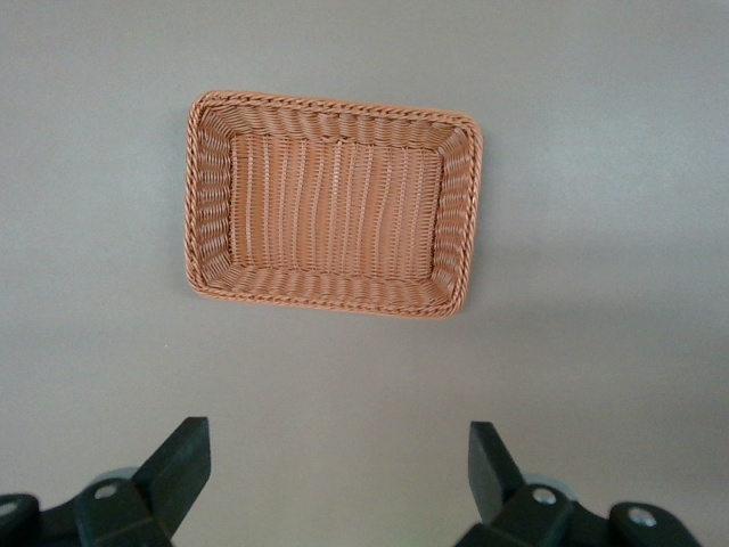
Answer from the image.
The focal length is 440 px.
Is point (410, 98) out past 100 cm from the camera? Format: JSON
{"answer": false}

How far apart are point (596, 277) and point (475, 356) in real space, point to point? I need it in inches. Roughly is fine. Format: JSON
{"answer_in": 8}

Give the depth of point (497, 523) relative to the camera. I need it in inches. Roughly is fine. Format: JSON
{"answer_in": 4}

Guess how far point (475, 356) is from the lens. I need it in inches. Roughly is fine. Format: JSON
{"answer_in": 24}

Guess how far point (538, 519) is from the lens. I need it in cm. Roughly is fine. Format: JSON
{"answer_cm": 10}

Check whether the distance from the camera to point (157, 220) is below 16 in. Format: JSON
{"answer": false}

